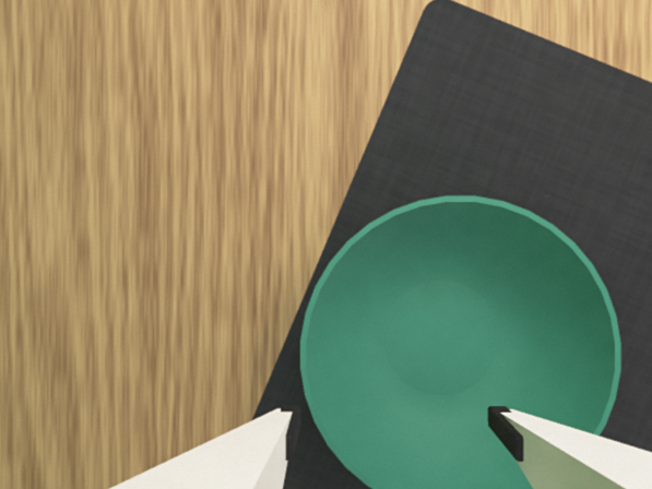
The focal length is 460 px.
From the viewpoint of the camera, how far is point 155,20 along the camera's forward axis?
28.3cm

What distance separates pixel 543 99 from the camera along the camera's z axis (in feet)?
0.908

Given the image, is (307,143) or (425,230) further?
(307,143)

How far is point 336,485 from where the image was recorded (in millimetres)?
280

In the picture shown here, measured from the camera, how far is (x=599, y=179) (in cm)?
27.6

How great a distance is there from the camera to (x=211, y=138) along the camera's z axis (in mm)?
282

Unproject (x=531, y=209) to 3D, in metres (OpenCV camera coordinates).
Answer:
(0.126, -0.022, 0.277)

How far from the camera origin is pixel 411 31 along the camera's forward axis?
27.9cm

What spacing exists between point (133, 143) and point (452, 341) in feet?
0.754

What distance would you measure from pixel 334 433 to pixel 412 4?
25.4 cm

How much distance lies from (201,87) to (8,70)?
121 mm

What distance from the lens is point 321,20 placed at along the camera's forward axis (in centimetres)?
28.0

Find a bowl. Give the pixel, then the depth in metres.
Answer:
(454, 347), 0.274 metres

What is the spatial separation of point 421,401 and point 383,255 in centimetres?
9.2

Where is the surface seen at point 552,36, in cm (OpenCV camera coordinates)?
(13.8, -12.7, 27.7)

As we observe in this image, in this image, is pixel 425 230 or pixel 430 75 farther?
pixel 430 75

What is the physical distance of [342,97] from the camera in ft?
0.919

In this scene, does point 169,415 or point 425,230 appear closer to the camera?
point 425,230
